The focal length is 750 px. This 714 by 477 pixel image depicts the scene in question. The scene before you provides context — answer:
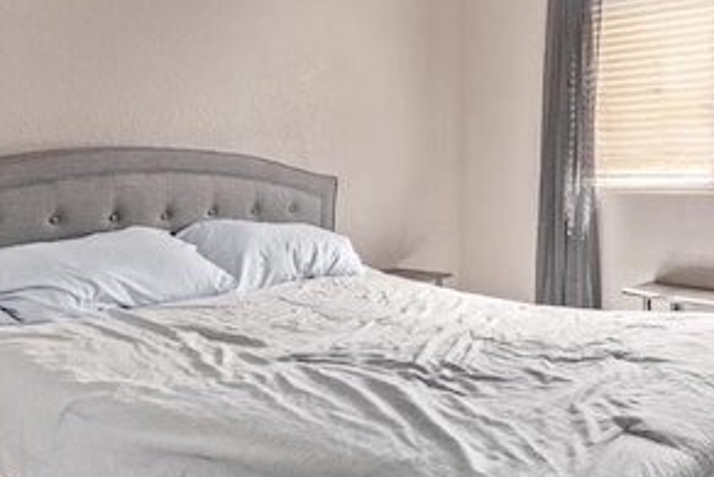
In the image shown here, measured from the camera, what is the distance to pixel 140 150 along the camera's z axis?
121 inches

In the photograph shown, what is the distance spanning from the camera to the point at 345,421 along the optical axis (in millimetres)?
1371

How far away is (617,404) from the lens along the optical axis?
4.71ft

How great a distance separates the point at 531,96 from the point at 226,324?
261 cm

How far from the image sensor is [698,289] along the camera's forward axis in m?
3.47

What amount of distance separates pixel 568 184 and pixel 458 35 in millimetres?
1294

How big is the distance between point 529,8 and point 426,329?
8.72ft

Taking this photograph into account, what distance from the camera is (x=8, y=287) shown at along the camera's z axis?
2.38m

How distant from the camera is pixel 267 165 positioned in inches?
139

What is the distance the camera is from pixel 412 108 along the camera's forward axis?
14.1 ft

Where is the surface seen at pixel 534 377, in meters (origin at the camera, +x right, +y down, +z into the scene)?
(0.40, 0.31, 1.66)

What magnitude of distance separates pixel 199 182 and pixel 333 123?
92cm

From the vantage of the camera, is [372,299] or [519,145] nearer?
[372,299]

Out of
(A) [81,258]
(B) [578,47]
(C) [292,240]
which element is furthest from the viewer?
(B) [578,47]

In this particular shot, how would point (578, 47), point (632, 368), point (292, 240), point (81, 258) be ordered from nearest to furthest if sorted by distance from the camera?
point (632, 368) < point (81, 258) < point (292, 240) < point (578, 47)

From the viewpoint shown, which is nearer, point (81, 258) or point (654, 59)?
point (81, 258)

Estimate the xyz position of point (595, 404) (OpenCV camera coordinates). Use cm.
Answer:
(47, 32, 144)

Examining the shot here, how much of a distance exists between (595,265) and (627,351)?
2.10 meters

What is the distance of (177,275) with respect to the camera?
8.89 feet

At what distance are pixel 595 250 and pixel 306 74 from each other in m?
1.76

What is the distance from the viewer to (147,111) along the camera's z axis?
125 inches

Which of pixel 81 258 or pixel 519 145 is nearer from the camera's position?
pixel 81 258

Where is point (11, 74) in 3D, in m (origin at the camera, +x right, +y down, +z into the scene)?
(-1.22, -0.60, 2.80)
